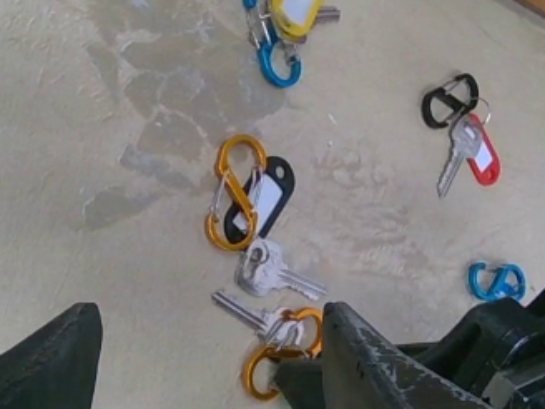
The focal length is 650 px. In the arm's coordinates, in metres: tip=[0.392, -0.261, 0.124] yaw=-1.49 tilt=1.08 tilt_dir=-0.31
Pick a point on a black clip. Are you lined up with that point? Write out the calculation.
Black clip: at (442, 93)
Going straight down, the gripper lands at: (47, 305)
Error right in the picture ≈ 0.221 m
Error up in the picture ≈ 0.117 m
Picture right, in the arm's axes = (cos(yaw), sin(yaw)) = (cos(-1.49), sin(-1.49)) = (0.081, -0.997)
Picture up, in the arm's axes = (-sin(yaw), cos(yaw)) = (0.997, 0.081)
Move = error right · picture right + error up · picture up = 0.221 · (0.081, -0.997) + 0.117 · (0.997, 0.081) = (0.135, -0.211) m
Goal = tip + move = (0.392, -0.261) + (0.135, -0.211) = (0.527, -0.472) m
Length of the move = √(0.135² + (-0.211)²) = 0.250 m
Lined up (within 0.02 m)? 0.250 ≥ 0.02, so no
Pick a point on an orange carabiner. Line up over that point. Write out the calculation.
Orange carabiner: at (228, 182)
Going straight down, the gripper lands at: (47, 305)
Error right in the picture ≈ 0.075 m
Error up in the picture ≈ 0.052 m
Picture right, in the arm's axes = (cos(yaw), sin(yaw)) = (cos(-1.49), sin(-1.49)) = (0.081, -0.997)
Picture up, in the arm's axes = (-sin(yaw), cos(yaw)) = (0.997, 0.081)
Move = error right · picture right + error up · picture up = 0.075 · (0.081, -0.997) + 0.052 · (0.997, 0.081) = (0.058, -0.071) m
Goal = tip + move = (0.392, -0.261) + (0.058, -0.071) = (0.450, -0.332) m
Length of the move = √(0.058² + (-0.071)²) = 0.092 m
Lined up before the move (within 0.02 m)? 0.092 ≥ 0.02, so no
